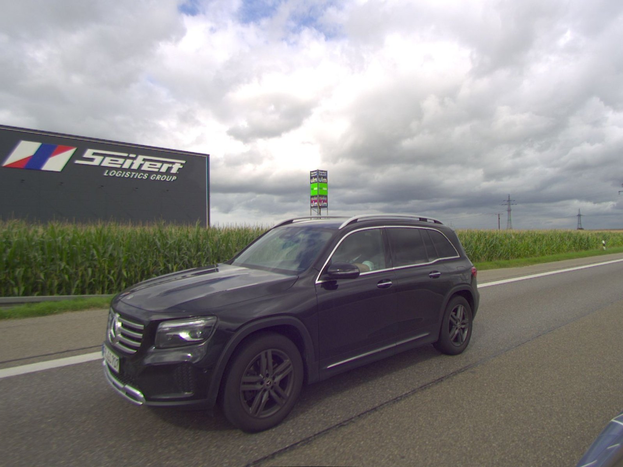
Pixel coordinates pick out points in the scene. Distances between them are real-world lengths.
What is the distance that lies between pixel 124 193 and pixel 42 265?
47.8m

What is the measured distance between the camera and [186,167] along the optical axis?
59573 millimetres

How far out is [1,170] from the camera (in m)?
44.8

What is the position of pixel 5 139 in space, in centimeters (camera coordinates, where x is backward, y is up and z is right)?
(-4515, 1060, -3569)

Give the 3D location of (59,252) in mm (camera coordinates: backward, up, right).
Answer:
(-10246, -485, -6643)

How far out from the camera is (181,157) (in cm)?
5896

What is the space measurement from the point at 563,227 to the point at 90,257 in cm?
4449

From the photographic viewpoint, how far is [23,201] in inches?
1817

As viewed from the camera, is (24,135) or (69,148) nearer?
(24,135)

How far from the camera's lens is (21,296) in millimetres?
9872

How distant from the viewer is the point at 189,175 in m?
59.8

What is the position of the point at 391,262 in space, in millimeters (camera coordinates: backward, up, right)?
(-3836, -278, 797)

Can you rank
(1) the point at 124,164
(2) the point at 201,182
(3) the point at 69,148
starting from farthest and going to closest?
(2) the point at 201,182 > (1) the point at 124,164 > (3) the point at 69,148

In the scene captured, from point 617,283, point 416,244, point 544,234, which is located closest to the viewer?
point 416,244

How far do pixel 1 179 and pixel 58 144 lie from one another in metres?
7.42

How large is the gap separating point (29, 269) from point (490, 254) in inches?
960

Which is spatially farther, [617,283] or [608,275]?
[608,275]

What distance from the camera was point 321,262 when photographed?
544 cm

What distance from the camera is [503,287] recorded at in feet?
33.7

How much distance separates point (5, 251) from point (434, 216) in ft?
32.9

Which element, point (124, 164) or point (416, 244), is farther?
point (124, 164)

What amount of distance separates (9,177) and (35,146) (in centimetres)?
460

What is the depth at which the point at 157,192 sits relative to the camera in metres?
56.6
